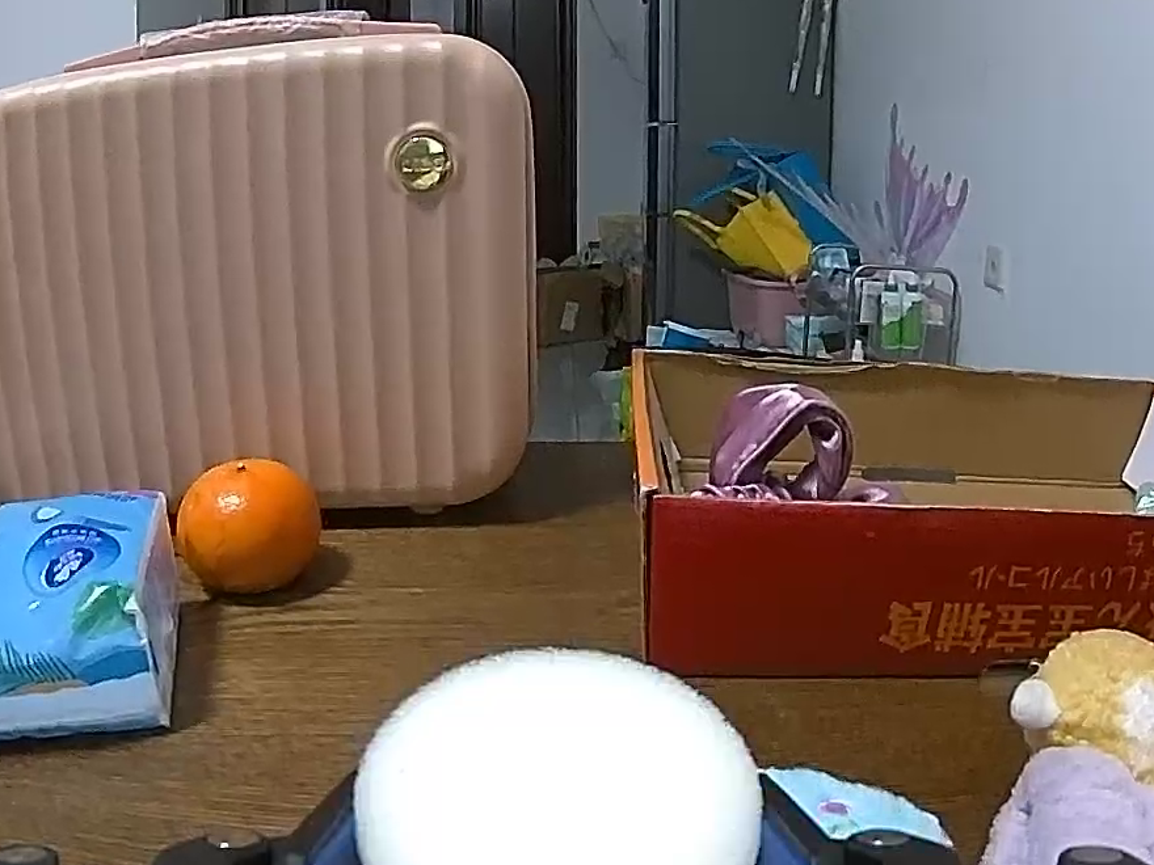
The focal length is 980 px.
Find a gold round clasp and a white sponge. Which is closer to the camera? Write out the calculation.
Gold round clasp: pixel (418, 155), depth ≈ 40.4 cm
White sponge: pixel (556, 811), depth ≈ 11.3 cm
Compare the depths: 11.3 < 40.4
Answer: white sponge
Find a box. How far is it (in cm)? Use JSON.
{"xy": [1030, 527], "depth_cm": 32.0}
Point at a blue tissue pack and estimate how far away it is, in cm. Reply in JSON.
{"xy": [32, 616], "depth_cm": 29.3}
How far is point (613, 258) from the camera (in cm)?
434.1
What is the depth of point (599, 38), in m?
4.197
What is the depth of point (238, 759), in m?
0.308
